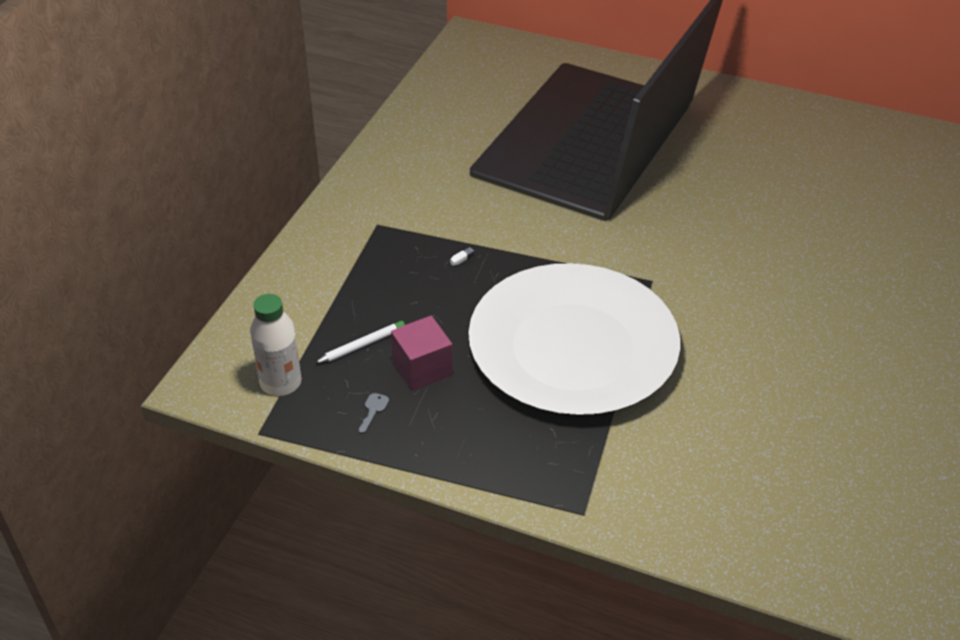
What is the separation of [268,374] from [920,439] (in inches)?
27.83

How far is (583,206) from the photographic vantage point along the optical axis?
1519 millimetres

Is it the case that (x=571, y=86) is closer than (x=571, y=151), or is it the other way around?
(x=571, y=151)

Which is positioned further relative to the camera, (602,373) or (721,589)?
(602,373)

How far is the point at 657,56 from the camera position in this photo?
5.867 ft

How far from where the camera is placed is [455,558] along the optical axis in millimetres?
2266

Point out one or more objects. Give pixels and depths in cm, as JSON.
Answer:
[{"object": "laptop", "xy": [590, 127], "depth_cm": 164.2}, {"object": "pen", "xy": [359, 343], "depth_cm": 134.1}]

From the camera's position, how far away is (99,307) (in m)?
1.68

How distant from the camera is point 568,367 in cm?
132.4

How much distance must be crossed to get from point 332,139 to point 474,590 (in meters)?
1.49

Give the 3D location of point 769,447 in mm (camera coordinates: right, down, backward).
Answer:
(309, 136, -1252)

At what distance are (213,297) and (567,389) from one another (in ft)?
2.93

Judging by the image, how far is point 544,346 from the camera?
1347mm

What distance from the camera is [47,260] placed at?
154.0 cm

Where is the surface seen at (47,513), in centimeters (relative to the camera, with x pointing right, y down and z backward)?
(-62.6, 28.0, -169.7)

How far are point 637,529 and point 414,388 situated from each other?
0.968ft

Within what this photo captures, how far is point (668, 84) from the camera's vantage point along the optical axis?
1484 mm

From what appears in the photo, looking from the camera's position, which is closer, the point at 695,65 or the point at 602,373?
the point at 602,373
